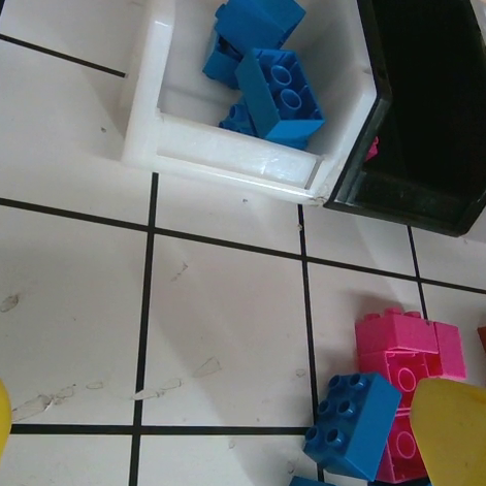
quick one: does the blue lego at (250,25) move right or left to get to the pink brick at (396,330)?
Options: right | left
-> right
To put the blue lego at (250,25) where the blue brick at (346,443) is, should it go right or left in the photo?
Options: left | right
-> right
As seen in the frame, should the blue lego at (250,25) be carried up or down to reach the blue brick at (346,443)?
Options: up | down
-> down
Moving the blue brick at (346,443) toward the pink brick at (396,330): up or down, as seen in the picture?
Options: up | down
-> up
